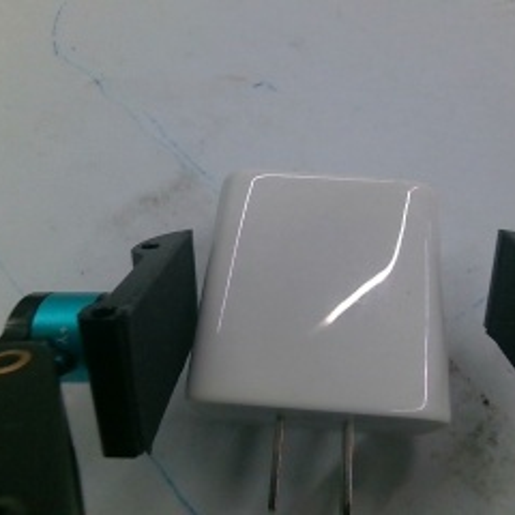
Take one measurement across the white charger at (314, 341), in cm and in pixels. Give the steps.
Real size: about 4.4 cm
Opposite edges: (195, 338), (442, 346)
Size in the image = sqrt((442 - 195)^2 + (346 - 338)^2) = 247 px
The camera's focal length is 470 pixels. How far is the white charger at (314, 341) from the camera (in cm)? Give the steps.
Depth = focal length * real size / size in the image = 470 * 4.4 / 247 = 8.4 cm
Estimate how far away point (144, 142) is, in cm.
13.6
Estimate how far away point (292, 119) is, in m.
0.141
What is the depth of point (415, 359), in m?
0.081
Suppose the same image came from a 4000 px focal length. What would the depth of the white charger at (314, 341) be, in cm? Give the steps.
Depth = focal length * real size / size in the image = 4000 * 4.4 / 247 = 71.3 cm
